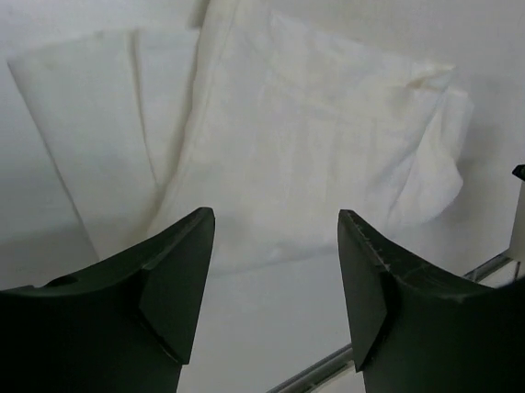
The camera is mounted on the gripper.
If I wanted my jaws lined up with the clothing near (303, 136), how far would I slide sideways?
Right by 1.8 centimeters
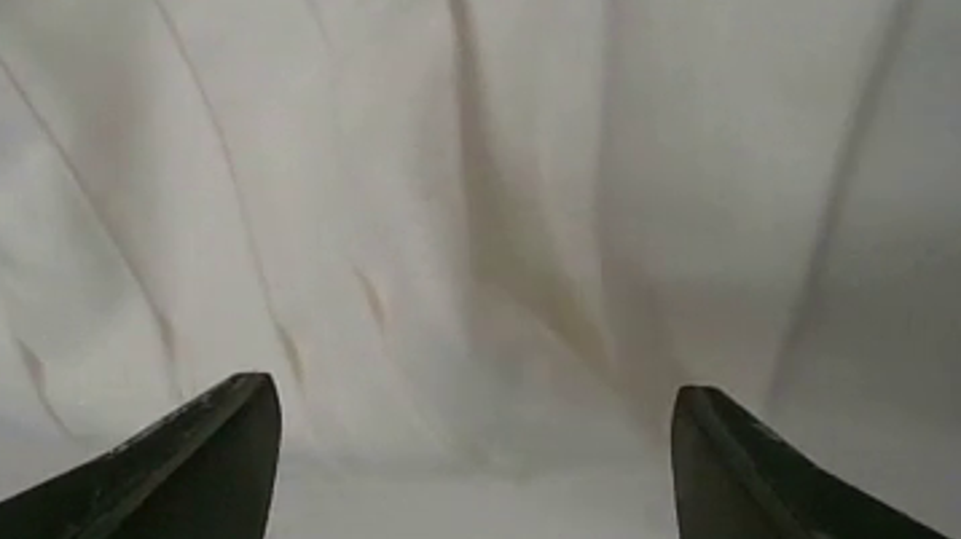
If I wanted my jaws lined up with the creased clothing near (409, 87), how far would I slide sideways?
Left by 1.9 centimeters
